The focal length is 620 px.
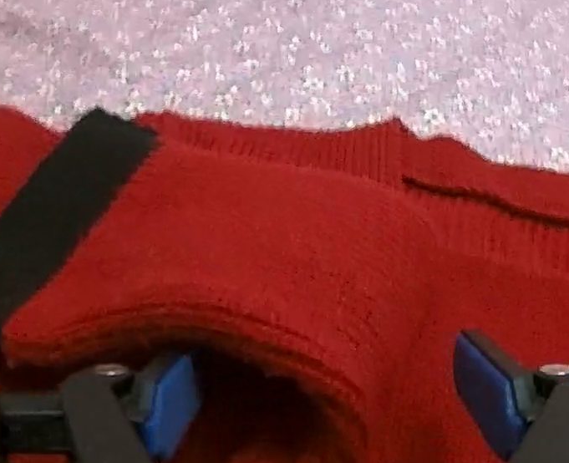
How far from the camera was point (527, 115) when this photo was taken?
1.057 feet

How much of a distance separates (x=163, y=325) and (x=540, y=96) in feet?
0.951

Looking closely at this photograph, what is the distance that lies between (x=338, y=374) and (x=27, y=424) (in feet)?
0.208

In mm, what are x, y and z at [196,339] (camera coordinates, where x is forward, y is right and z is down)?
(128, -18, 23)

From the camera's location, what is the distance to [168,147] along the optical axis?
0.716 feet

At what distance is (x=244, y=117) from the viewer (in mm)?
319

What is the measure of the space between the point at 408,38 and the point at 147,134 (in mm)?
219

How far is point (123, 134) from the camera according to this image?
0.225m

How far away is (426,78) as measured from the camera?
0.348 m

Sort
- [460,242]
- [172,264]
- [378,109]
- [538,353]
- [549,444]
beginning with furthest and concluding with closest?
[378,109] > [460,242] > [538,353] > [172,264] > [549,444]

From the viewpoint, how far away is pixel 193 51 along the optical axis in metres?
0.365

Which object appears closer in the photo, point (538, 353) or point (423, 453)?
point (423, 453)

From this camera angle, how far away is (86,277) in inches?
6.22

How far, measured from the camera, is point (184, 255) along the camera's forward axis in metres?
0.150

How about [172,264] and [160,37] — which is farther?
[160,37]

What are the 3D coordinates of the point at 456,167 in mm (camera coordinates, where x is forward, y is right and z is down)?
(278, 79, -29)

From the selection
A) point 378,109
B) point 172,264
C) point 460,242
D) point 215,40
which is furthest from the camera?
point 215,40

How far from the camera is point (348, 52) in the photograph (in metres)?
0.366

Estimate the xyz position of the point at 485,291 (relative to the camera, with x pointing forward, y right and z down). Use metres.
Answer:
(0.225, 0.075, 0.023)

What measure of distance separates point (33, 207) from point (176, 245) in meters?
0.071

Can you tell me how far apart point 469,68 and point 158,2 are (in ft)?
0.719

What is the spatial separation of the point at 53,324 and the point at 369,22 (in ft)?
1.046

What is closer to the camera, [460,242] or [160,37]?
[460,242]
